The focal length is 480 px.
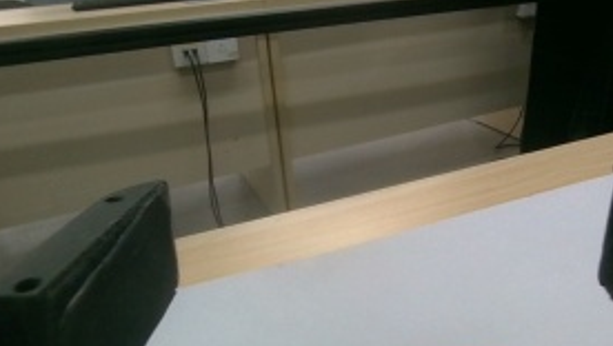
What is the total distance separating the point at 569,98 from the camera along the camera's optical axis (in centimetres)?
139.0

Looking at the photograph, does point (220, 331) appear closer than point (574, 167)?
Yes

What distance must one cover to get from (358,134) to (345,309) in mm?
1356

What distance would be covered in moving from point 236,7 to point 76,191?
25.82 inches

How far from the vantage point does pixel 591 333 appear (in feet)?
0.78

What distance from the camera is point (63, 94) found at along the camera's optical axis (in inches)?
48.81

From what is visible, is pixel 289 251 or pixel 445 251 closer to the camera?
pixel 445 251

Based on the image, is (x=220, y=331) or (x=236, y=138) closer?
(x=220, y=331)

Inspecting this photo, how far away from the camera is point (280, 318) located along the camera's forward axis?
0.894ft

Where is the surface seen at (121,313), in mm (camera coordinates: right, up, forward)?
(-28, -21, 74)

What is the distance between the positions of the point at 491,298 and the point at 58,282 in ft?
0.83

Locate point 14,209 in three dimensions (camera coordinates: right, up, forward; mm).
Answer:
(-755, -95, 1303)

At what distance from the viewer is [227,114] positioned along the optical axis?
1.41 meters

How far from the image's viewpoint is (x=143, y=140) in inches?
52.93

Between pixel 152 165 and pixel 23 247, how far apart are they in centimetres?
68.0

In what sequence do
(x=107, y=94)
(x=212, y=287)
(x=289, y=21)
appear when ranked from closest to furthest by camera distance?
(x=212, y=287) < (x=289, y=21) < (x=107, y=94)

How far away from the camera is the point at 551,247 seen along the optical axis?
0.999 feet

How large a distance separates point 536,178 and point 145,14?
883 mm

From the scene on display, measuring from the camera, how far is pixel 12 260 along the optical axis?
164.0 centimetres

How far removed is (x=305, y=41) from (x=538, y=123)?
0.75m

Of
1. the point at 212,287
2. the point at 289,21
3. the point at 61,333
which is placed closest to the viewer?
the point at 61,333

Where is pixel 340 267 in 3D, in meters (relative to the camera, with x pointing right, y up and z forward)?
(0.023, -0.061, 0.310)

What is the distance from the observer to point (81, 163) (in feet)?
4.31
